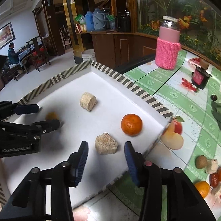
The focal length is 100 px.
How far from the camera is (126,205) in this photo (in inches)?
3.64

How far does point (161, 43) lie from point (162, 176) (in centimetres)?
34.0

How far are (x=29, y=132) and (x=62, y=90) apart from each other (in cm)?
14.8

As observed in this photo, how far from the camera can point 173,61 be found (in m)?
0.270

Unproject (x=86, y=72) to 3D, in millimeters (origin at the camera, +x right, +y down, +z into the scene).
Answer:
(-61, -97, 251)

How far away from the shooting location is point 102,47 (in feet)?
4.175

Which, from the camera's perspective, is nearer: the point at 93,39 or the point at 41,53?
the point at 93,39

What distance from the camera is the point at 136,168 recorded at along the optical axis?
69mm

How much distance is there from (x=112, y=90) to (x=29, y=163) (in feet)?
0.709

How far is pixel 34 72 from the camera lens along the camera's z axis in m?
2.305

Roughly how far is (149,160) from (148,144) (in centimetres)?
2.5

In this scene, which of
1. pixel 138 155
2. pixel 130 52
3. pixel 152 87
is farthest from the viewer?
pixel 130 52

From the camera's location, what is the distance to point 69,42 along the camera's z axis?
3396mm

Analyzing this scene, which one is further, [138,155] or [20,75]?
[20,75]

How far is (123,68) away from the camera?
0.948 feet

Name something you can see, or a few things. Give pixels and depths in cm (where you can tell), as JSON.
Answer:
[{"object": "blurred yellow-brown fruit", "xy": [51, 115], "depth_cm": 17.8}, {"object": "pink knitted sleeve", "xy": [168, 51], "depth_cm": 24.8}, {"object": "small dark jar", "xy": [199, 79]}]

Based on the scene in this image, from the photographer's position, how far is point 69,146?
0.474 ft

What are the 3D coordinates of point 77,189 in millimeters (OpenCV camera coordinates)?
(-43, 106, 105)
